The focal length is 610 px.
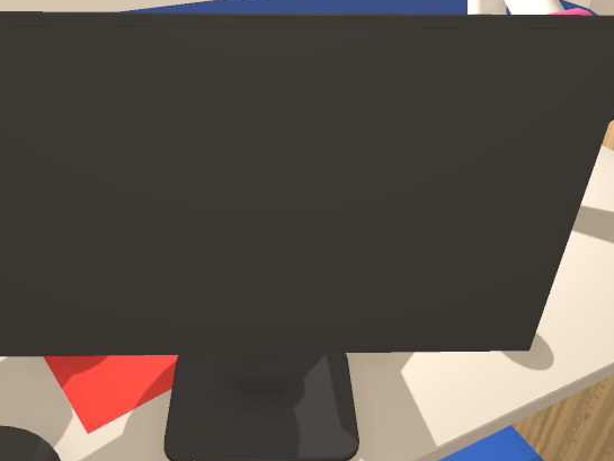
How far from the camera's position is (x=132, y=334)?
66.1cm

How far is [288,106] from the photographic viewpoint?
0.51m

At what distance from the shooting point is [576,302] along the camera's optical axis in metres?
0.91

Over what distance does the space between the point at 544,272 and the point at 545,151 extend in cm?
14.5

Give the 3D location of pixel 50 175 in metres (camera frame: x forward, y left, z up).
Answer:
(0.539, 0.229, 0.049)

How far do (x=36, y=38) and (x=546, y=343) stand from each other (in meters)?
0.72

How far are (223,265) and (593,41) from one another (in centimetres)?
38.1

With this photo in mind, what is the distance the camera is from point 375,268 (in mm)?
625

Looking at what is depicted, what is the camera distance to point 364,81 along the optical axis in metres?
0.50

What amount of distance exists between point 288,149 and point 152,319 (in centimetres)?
24.9

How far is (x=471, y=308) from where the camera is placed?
2.181 ft

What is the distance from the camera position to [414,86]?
0.51 m

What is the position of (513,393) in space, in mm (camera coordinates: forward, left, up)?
(773, -255, -202)

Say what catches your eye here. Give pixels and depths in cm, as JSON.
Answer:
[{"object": "monitor", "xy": [251, 192], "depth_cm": 56.2}]

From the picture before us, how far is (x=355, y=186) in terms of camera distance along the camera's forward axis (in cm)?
56.5
